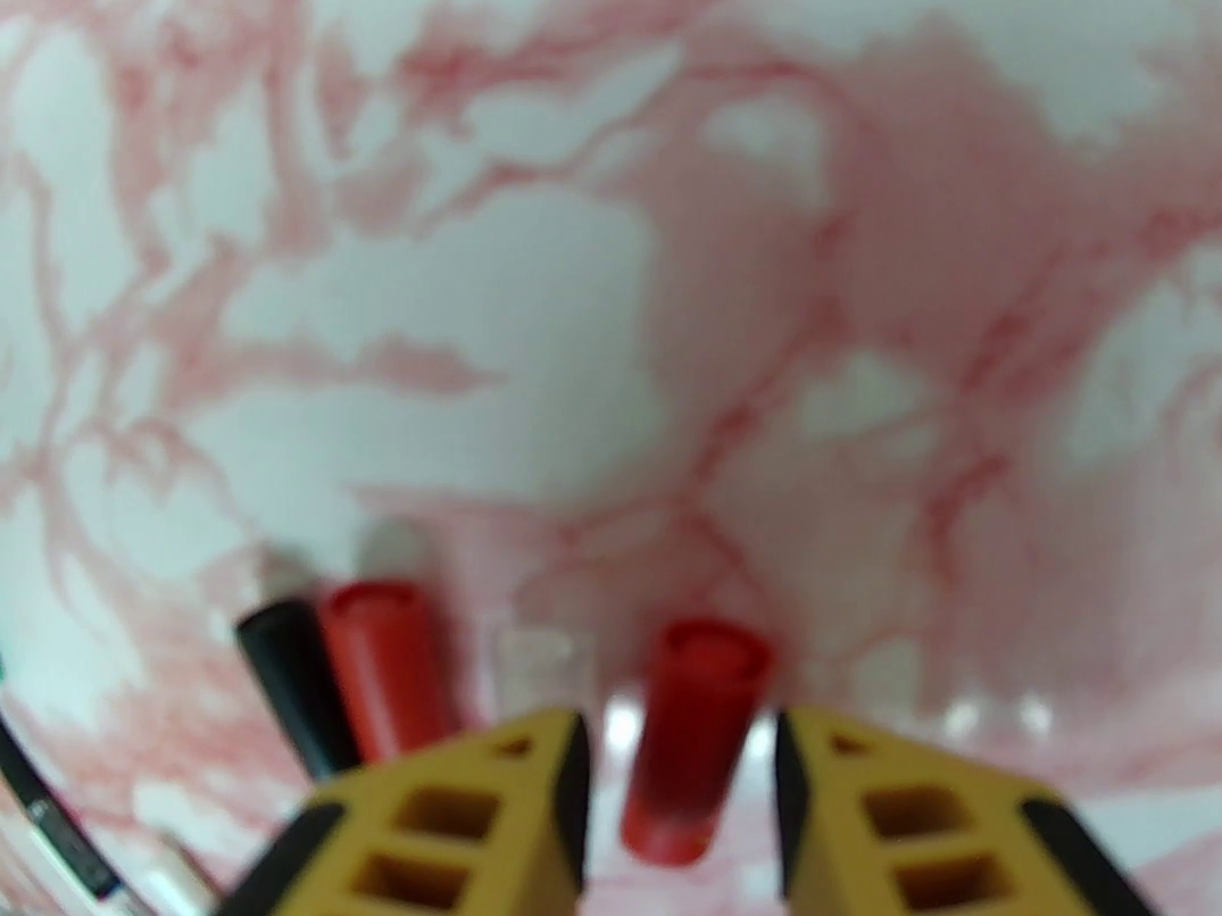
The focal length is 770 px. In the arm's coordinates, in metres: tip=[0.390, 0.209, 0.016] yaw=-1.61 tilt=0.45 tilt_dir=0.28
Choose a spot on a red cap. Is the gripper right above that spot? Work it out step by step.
Red cap: at (709, 675)
Spot straight below the gripper: (701, 747)
Gap right in the image: about 0.002 m
Gap up in the image: about 0.011 m
Image right, in the arm's axes = (cos(yaw), sin(yaw)) = (cos(-1.61), sin(-1.61)) = (-0.039, -0.999)
Image up, in the arm's axes = (-sin(yaw), cos(yaw)) = (0.999, -0.039)
Move = gap right * image right + gap up * image up = 0.002 * (-0.039, -0.999) + 0.011 * (0.999, -0.039) = (0.011, -0.002) m
New position = tip + move = (0.390, 0.209) + (0.011, -0.002) = (0.401, 0.207) m
Distance to move = sqrt(0.011^2 + (-0.002)^2) = 0.011 m
Lined up (within 0.02 m)? 0.011 < 0.02, so yes
